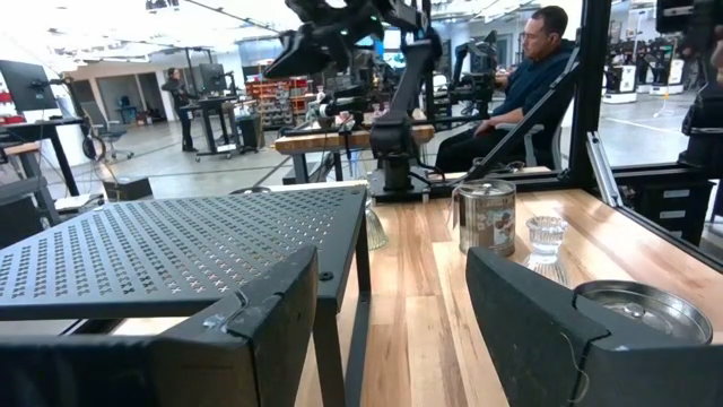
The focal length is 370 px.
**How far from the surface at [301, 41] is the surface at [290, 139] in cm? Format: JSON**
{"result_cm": 162.5}

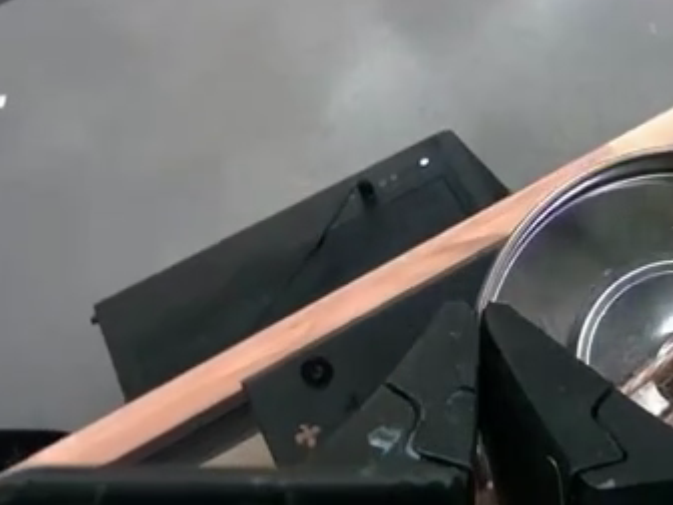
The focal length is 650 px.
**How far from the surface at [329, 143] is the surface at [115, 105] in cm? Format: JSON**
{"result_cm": 47.2}

